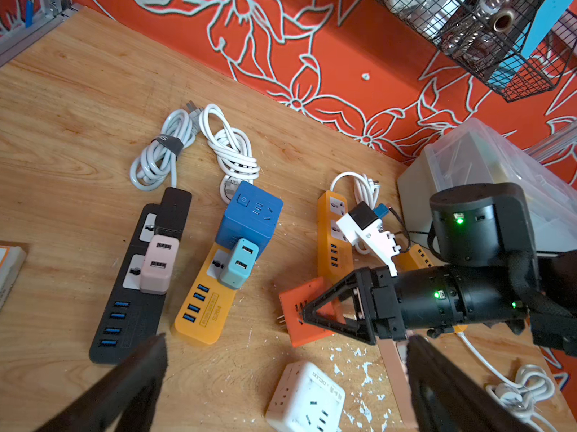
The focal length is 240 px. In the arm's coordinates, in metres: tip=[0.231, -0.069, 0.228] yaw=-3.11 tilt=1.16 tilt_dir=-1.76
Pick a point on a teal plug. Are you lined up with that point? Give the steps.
Teal plug: at (239, 267)
Where the gripper would land, going straight down: (188, 379)
Gap right in the image ≈ 0.020 m
Gap up in the image ≈ 0.089 m
Image right, in the arm's axes = (cos(yaw), sin(yaw)) = (cos(-3.11), sin(-3.11)) = (-1.000, -0.032)
Image up, in the arm's axes = (-sin(yaw), cos(yaw)) = (0.032, -1.000)
Move = gap right · image right + gap up · image up = 0.020 · (-1.000, -0.032) + 0.089 · (0.032, -1.000) = (-0.017, -0.090) m
New position = tip + move = (0.231, -0.069) + (-0.017, -0.090) = (0.214, -0.159) m
Length of the move = √((-0.017)² + (-0.090)²) = 0.092 m
Lined up (within 0.02 m)? 0.092 ≥ 0.02, so no
